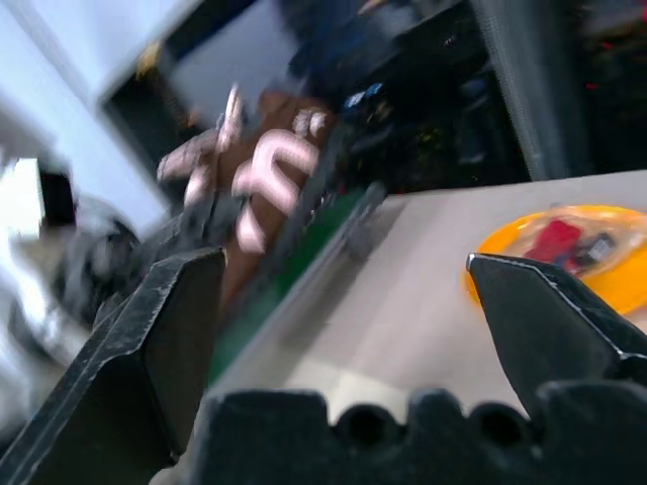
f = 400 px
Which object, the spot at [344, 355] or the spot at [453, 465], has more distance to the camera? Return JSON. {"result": "spot at [344, 355]"}
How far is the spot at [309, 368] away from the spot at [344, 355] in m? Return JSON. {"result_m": 0.050}
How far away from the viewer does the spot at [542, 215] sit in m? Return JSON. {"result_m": 0.480}
